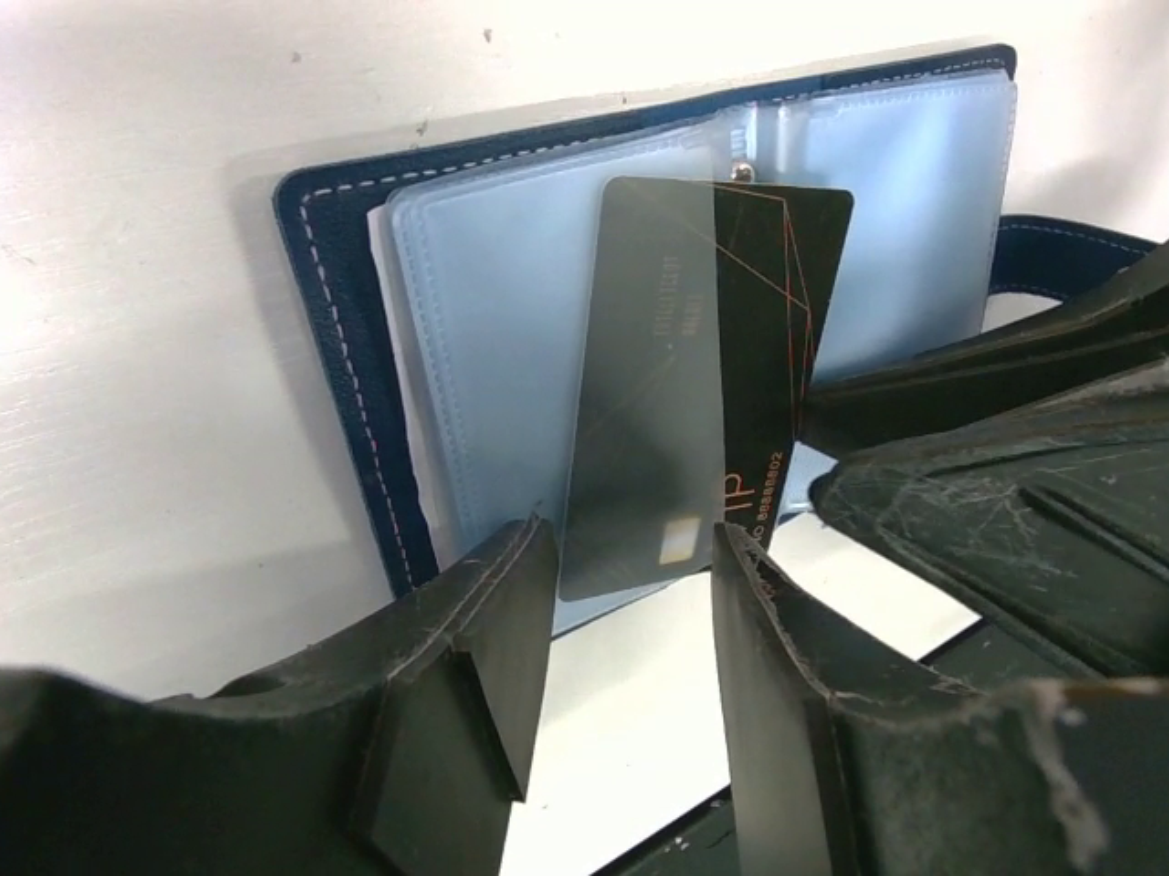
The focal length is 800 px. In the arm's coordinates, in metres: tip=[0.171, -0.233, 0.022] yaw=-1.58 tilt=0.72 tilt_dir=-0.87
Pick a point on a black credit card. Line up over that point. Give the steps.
Black credit card: pixel (689, 365)
Spot straight below the gripper: (603, 515)
Offset right in the picture ≈ 0.019 m
Offset up in the picture ≈ 0.029 m
Picture right, in the arm's axes = (cos(yaw), sin(yaw)) = (cos(-1.58), sin(-1.58)) = (-0.009, -1.000)
Picture up, in the arm's axes = (-sin(yaw), cos(yaw)) = (1.000, -0.009)
Move = offset right × picture right + offset up × picture up = 0.019 × (-0.009, -1.000) + 0.029 × (1.000, -0.009) = (0.029, -0.019) m
New position = tip + move = (0.171, -0.233) + (0.029, -0.019) = (0.200, -0.252) m
Distance to move = √(0.029² + (-0.019)²) = 0.035 m
Lined up already (within 0.02 m)? 0.035 ≥ 0.02, so no
